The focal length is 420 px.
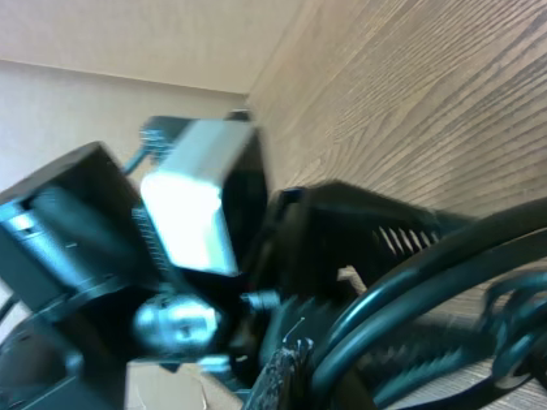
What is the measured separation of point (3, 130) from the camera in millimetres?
886

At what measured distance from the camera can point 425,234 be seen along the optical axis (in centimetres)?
17.6

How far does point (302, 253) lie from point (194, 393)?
0.813 meters

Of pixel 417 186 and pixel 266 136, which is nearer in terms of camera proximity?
pixel 417 186

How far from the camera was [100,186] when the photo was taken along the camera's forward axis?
198 mm

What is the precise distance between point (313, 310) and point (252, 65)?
78.6cm

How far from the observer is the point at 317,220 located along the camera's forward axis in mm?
188

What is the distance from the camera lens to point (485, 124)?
0.287m

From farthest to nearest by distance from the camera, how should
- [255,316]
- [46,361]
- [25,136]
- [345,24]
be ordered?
1. [25,136]
2. [345,24]
3. [46,361]
4. [255,316]

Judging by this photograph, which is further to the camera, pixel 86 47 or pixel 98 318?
pixel 86 47

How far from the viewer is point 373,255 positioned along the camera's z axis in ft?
0.626

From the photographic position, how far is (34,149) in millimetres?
899

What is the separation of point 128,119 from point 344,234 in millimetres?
881

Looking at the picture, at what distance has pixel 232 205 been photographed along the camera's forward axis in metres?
0.145

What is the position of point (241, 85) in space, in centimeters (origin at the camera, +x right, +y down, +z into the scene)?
(-6.8, -26.7, 96.2)

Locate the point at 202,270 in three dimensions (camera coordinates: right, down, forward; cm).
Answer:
(-2.6, 2.5, 16.3)

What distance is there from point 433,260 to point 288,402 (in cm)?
3.8

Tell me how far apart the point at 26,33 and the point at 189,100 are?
340mm

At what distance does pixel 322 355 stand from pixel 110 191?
0.493 feet

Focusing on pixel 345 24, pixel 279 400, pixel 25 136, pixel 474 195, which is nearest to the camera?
pixel 279 400

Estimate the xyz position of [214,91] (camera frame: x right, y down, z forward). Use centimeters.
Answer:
(-13.7, -27.0, 103.4)

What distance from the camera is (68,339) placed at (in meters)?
0.212

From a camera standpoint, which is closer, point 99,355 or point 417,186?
point 99,355
